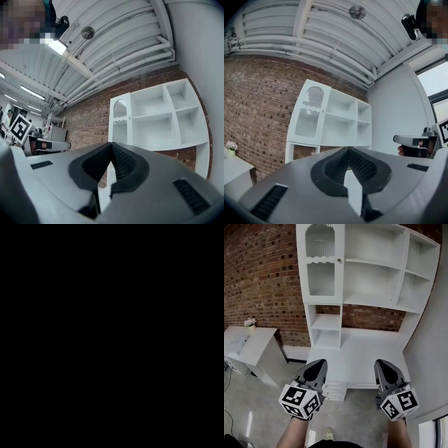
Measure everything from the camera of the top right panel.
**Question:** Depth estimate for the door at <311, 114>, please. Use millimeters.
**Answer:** approximately 628 millimeters

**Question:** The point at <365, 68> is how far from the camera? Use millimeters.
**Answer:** approximately 998 millimeters

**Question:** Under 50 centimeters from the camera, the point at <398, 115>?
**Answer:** no

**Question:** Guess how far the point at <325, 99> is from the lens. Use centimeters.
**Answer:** approximately 70.5 centimeters

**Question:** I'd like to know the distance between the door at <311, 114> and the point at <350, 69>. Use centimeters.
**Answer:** approximately 105.1 centimeters

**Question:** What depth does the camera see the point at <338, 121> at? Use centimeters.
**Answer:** approximately 96.7 centimeters

